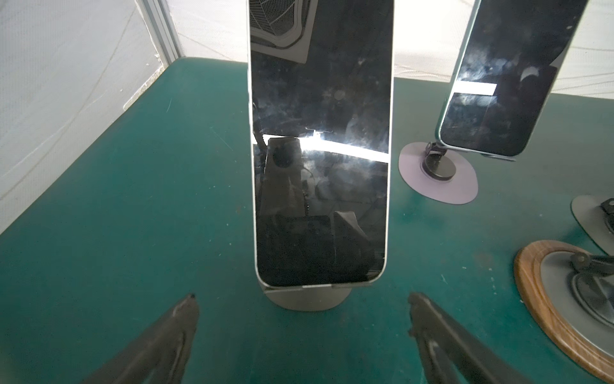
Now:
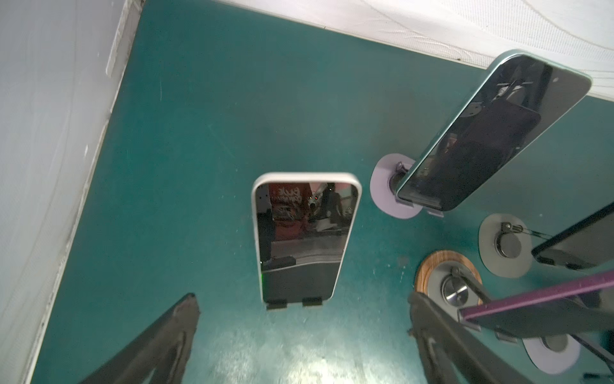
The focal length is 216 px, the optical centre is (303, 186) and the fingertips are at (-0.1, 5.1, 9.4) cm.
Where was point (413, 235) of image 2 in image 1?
[484, 224]
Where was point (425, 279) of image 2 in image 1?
[536, 281]
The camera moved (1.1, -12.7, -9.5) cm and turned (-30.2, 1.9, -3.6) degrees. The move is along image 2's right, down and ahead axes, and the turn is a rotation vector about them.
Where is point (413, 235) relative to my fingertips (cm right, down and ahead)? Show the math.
Same point in image 1: (484, 224)
Lens distortion: small
With the camera's turn undone = (484, 224) rotated by (30.2, -1.9, 3.6) degrees = (479, 119)
Shift in y = 119 − 235 = -116 px
Pixels from centre = 119 − 186 = -67 px
Depth = (focal length × move down − pixels from centre × move ahead) / shift = (216 × (-12.7) − (-67) × (-9.5)) / (-116) = (-2743.2 − 636.5) / (-116) = -3379.7 / (-116) = 29.1 cm
Right of the camera ≈ 14.9 cm
Down from the camera ≈ 6.2 cm
Offset = (right, down, depth) − fingertips = (14.9, 6.2, 29.1) − (-0.1, 5.1, 9.4) = (15.0, 1.1, 19.7) cm
Between the fingers? no
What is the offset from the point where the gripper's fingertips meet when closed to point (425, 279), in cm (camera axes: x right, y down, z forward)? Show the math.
Same point in image 1: (536, 281)
Lens distortion: small
With the camera's turn undone = (536, 281) rotated by (30.2, -1.9, 3.6) degrees = (499, 173)
Shift in y = 173 − 279 = -106 px
Pixels from centre = 173 − 186 = -13 px
Depth = (focal length × move down − pixels from centre × move ahead) / shift = (216 × (-12.7) − (-13) × (-9.5)) / (-106) = (-2743.2 − 123.5) / (-106) = -2866.7 / (-106) = 27.0 cm
Right of the camera ≈ 15.4 cm
Down from the camera ≈ 10.9 cm
Offset = (right, down, depth) − fingertips = (15.4, 10.9, 27.0) − (-0.1, 5.1, 9.4) = (15.5, 5.8, 17.6) cm
Between the fingers? no
